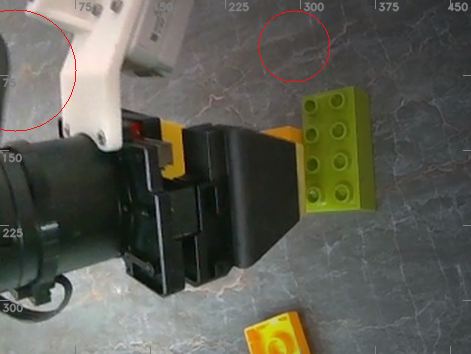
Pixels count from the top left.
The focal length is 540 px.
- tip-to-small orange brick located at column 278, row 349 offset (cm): right 3.5, down 16.8, forward 13.5
